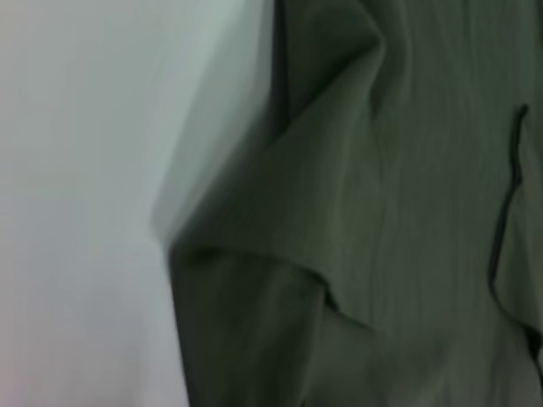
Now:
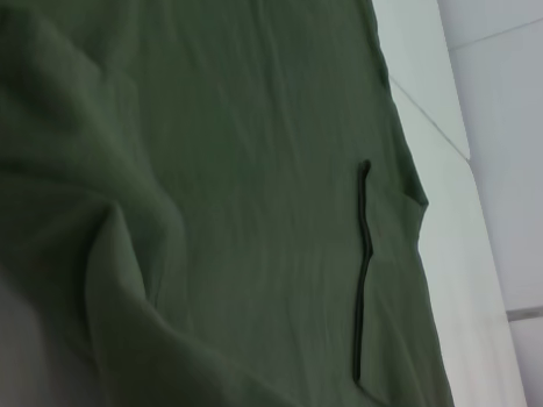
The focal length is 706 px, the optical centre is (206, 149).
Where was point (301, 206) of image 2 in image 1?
[474, 114]
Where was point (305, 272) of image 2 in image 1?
[470, 168]
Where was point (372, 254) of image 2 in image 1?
[520, 183]
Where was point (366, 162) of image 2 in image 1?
[524, 106]
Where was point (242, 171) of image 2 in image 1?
[440, 60]
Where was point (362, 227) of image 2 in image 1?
[512, 159]
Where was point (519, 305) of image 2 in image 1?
out of view
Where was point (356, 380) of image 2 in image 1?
[490, 280]
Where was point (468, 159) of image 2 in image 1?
out of view
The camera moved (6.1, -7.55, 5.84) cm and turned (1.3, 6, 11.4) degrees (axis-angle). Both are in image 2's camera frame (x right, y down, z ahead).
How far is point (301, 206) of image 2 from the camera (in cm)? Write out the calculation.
Same point in image 1: (474, 114)
Lens distortion: small
With the camera's turn undone = (474, 114) rotated by (-1.3, -6, -11.4) degrees = (382, 88)
Disparity in y = 88 - 206 = -118 px
Pixels from centre = 88 - 149 = -61 px
Depth = (focal length * move down - pixels from centre * move ahead) / disparity = (706 * (-7.55) - (-61) * 5.84) / (-118) = (-5330.3 - (-356.24)) / (-118) = -4974.06 / (-118) = 42.2 cm
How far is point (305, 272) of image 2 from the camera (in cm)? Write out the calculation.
Same point in image 1: (470, 168)
Lens distortion: small
With the camera's turn undone = (470, 168) rotated by (-1.3, -6, -11.4) degrees = (389, 139)
Disparity in y = 139 - 272 = -133 px
Pixels from centre = 139 - 149 = -10 px
Depth = (focal length * move down - pixels from centre * move ahead) / disparity = (706 * (-7.55) - (-10) * 5.84) / (-133) = (-5330.3 - (-58.4)) / (-133) = -5271.9 / (-133) = 39.6 cm
